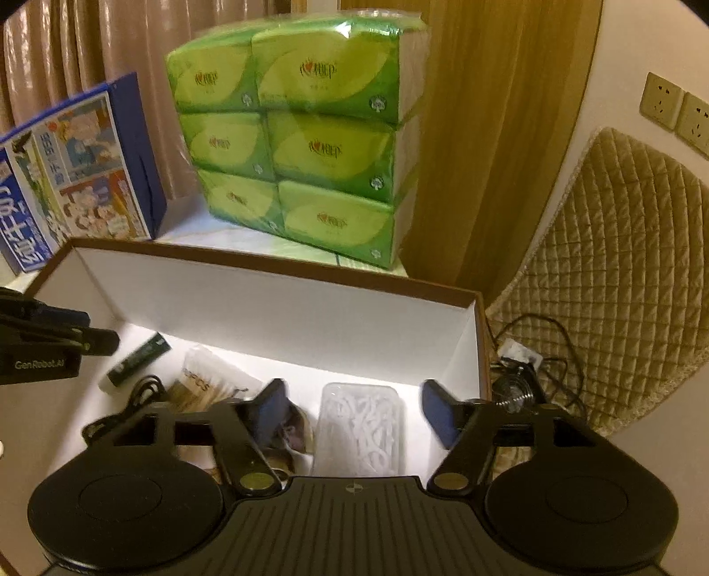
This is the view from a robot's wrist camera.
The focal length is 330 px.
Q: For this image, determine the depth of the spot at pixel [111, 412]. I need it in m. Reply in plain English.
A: Around 0.23 m.
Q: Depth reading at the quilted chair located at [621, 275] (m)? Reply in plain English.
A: It's roughly 0.43 m from the lens.
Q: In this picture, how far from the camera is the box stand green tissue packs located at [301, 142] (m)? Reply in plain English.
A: I'd say 0.28 m.
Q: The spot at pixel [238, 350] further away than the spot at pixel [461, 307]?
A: Yes
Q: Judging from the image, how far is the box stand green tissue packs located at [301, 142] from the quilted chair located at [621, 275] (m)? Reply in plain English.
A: ~0.54 m
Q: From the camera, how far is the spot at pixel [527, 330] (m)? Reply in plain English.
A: About 0.68 m from the camera.
